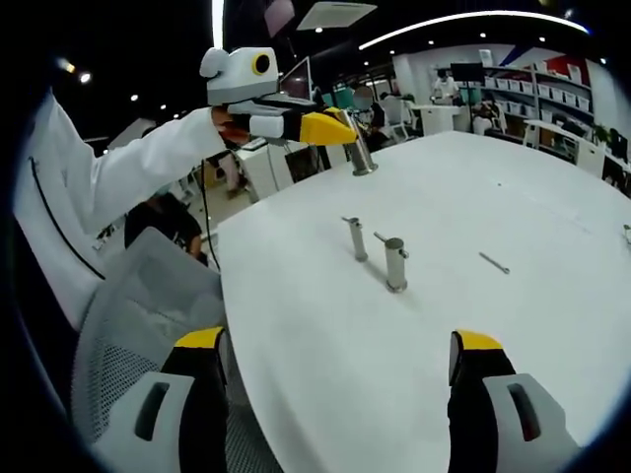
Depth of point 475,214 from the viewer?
approx. 29.6 cm
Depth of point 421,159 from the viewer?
approx. 56.6 cm
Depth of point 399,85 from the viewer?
approx. 387.9 cm
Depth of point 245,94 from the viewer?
approx. 16.4 cm
